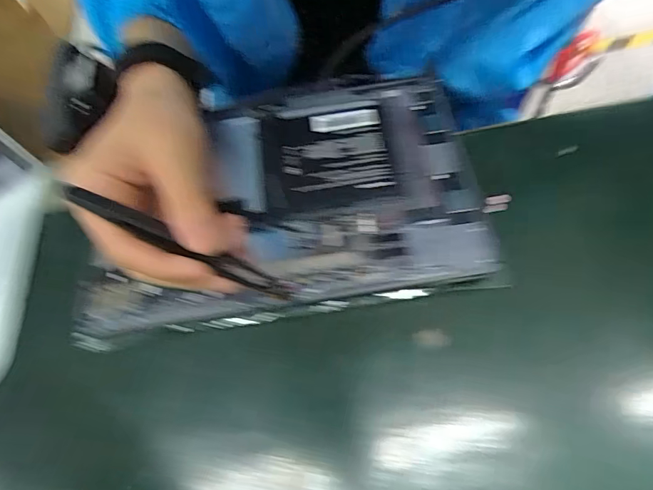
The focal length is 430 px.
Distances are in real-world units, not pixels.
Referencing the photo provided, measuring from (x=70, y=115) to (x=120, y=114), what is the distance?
0.041 metres

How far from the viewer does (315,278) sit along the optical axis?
27.2 cm

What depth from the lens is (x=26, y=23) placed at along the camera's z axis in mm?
1114

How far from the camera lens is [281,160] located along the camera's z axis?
0.312m

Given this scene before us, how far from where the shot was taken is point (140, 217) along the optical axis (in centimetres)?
21.9

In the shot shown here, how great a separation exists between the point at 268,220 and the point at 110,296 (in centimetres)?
11.1

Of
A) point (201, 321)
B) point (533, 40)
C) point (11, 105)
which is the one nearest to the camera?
point (201, 321)

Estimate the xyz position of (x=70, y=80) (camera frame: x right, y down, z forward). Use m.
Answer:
(-0.163, -0.105, 0.278)

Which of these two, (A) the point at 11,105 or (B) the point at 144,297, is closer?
(B) the point at 144,297

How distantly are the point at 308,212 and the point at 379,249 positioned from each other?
0.055m

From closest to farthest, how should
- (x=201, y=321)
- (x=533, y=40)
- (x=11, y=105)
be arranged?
1. (x=201, y=321)
2. (x=533, y=40)
3. (x=11, y=105)

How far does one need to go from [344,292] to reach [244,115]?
0.163 metres

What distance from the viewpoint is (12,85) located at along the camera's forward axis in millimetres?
944

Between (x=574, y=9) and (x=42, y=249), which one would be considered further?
(x=42, y=249)

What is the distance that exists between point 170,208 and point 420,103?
20.5 cm

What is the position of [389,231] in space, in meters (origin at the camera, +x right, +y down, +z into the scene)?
(0.041, -0.009, 0.282)

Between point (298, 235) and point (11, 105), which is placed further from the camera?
point (11, 105)

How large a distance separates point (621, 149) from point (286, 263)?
0.442m

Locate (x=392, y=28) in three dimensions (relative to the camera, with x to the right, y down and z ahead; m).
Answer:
(0.046, -0.153, 0.305)

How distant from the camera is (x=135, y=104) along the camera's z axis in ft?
0.859

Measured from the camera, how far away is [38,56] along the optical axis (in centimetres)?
107.5

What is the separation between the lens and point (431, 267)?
0.879ft

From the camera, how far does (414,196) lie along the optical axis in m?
0.293
